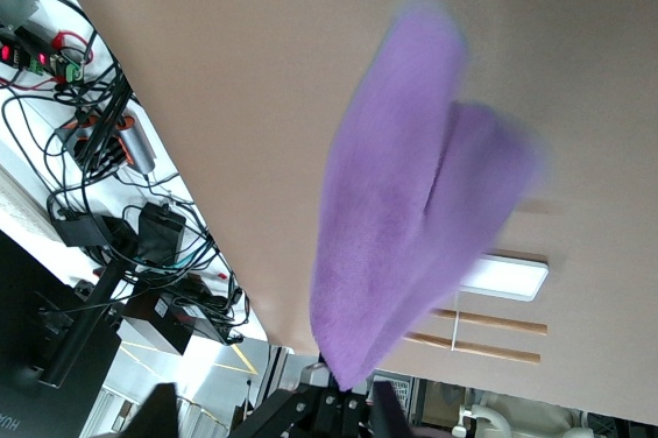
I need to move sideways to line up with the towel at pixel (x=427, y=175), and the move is 3.1 in right.
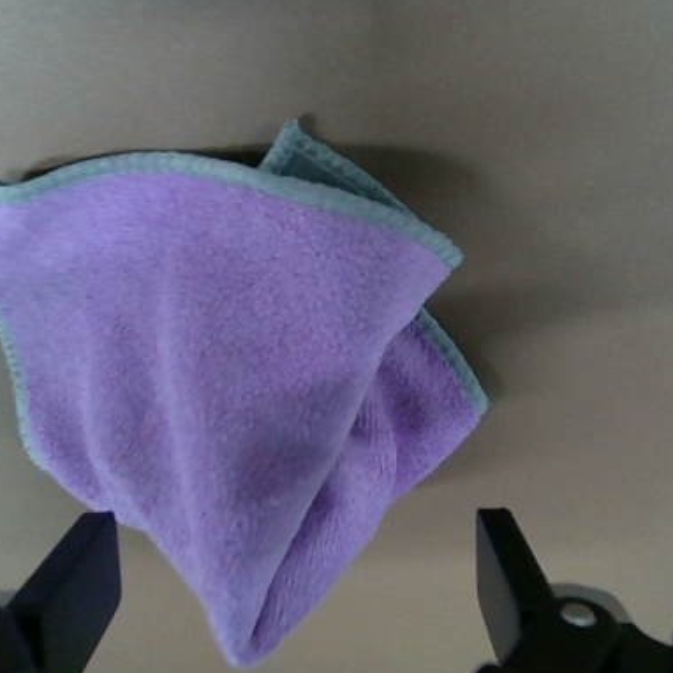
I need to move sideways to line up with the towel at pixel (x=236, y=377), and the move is 0.7 in left.
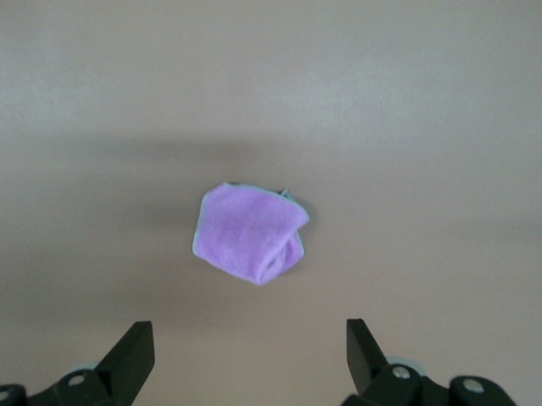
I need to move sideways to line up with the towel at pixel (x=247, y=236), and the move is 0.9 in left.
